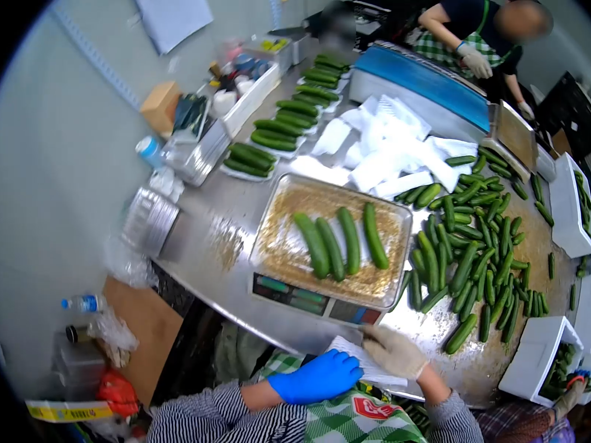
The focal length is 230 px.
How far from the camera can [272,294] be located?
0.524 m

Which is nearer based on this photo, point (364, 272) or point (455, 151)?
point (364, 272)

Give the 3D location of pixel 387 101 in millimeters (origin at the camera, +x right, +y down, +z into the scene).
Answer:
(296, -401, 627)

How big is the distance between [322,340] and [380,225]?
328 millimetres

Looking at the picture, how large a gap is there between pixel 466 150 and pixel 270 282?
736 millimetres

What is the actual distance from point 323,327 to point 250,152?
51.7 cm

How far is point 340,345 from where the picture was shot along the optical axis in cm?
38.7

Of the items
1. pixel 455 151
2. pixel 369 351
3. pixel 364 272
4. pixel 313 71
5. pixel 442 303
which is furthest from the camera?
pixel 313 71

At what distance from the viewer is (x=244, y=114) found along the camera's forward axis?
690 mm

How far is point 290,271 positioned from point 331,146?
38.3cm

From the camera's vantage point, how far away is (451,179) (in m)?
0.573

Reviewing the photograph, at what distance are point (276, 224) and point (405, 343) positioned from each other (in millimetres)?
361

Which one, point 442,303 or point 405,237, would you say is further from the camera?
point 442,303

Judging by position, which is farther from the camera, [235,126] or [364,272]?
[235,126]

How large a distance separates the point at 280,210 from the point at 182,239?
13.05 inches

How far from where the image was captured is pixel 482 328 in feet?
1.537

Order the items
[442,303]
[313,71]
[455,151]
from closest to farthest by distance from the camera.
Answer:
[442,303], [455,151], [313,71]

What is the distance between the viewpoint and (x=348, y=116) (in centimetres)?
69.9

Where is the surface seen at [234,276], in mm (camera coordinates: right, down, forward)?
(-165, 147, 583)

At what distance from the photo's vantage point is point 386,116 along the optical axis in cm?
64.4

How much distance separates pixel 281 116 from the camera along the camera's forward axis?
69.2cm

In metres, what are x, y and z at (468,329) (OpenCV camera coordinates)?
(0.488, 0.313, 0.451)

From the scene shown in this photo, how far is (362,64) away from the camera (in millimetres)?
613
